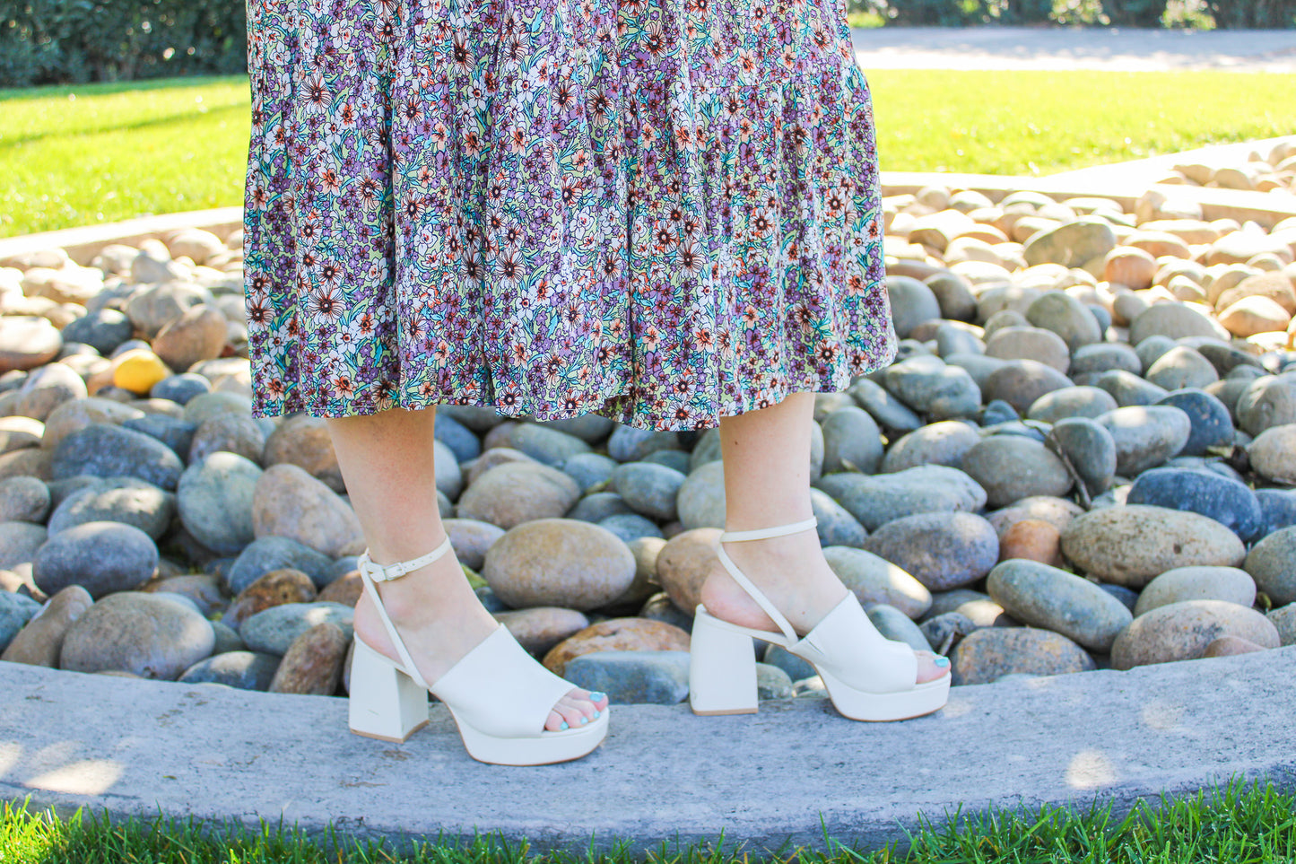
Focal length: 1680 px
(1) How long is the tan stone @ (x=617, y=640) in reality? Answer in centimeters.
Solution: About 14 centimetres.
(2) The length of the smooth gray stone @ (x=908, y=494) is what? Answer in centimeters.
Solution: About 17 centimetres.
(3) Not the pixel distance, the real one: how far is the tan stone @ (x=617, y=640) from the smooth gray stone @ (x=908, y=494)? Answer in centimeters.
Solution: About 43 centimetres.
